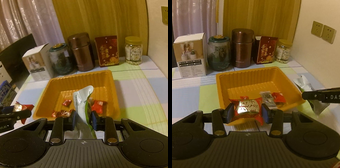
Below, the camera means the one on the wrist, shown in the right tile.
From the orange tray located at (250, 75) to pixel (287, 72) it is 25 cm.
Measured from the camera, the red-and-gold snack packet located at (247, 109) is 13 cm away.
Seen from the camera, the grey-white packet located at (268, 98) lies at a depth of 34 cm.
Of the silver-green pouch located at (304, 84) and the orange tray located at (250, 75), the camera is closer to the silver-green pouch.
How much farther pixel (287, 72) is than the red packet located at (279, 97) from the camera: 19 cm.
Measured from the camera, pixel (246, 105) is 14 cm away.
